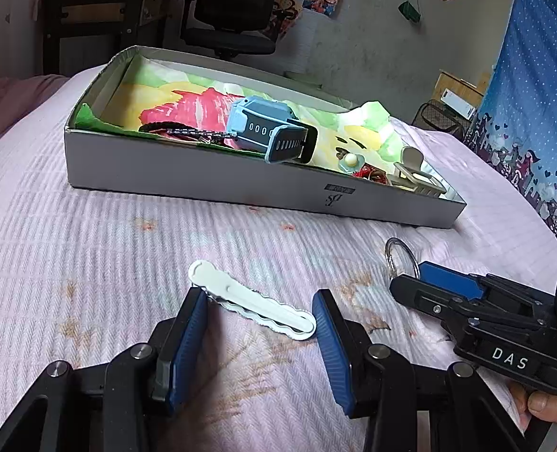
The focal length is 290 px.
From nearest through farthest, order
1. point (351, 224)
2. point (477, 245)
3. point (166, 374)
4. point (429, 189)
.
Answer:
point (166, 374) < point (351, 224) < point (429, 189) < point (477, 245)

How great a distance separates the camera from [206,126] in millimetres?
239

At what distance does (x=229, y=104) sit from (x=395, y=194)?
0.647ft

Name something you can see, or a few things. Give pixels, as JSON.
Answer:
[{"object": "dark beaded strand", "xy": [193, 134]}]

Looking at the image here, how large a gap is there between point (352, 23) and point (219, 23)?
1052mm

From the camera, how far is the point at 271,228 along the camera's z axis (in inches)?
6.42

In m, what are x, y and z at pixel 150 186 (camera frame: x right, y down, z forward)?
(-0.069, -0.021, 0.146)

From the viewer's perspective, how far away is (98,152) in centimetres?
12.2

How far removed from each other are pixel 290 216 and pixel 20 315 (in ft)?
0.50

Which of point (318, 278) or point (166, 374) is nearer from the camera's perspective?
point (166, 374)

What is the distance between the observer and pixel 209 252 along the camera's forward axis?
5.17 inches

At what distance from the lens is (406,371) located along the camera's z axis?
0.07 meters

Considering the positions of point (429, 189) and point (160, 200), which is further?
point (429, 189)

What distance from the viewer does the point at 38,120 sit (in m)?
0.19

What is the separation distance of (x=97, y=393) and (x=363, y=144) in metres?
0.38

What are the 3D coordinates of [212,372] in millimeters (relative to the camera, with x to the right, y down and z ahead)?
(-21, 49, 87)

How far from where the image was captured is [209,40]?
1.25 meters

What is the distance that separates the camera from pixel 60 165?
0.14 metres
